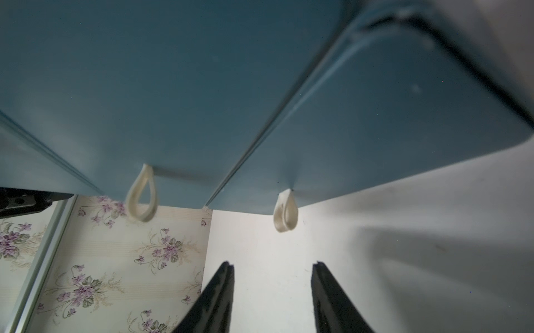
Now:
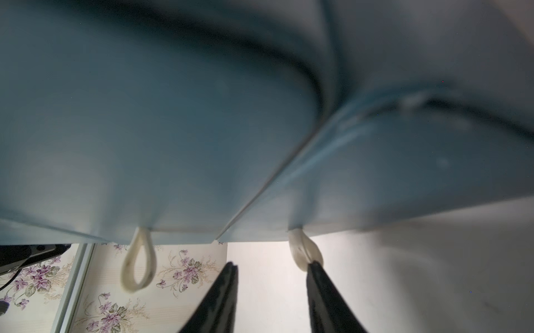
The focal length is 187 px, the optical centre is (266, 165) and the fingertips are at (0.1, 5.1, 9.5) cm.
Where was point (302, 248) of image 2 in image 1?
[284, 206]
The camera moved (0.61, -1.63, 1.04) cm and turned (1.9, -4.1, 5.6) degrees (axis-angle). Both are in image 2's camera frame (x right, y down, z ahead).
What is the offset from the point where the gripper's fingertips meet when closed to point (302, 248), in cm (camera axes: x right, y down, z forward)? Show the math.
Match in image 1: (284, 206)
Lens distortion: small
Corrected for the turn = (284, 206) rotated by (-1.9, 4.1, -5.6) degrees = (302, 210)
Shift in y = 210 - 248 = -38 px
Pixels from centre = 210 - 165 = 45 px
Depth = (focal length * move down - pixels from centre * move ahead) / shift = (187 * (-1.63) - 45 * 1.04) / (-38) = (-304.81 - 46.8) / (-38) = -351.61 / (-38) = 9.3 cm
Right of the camera: about 1.8 cm
Down from the camera: about 3.8 cm
From the fingertips = (right, down, depth) - fingertips = (1.8, 3.8, 9.3) - (0.1, 5.1, 9.5) = (1.7, -1.3, -0.2) cm
Would the fingertips close on that exact spot? maybe
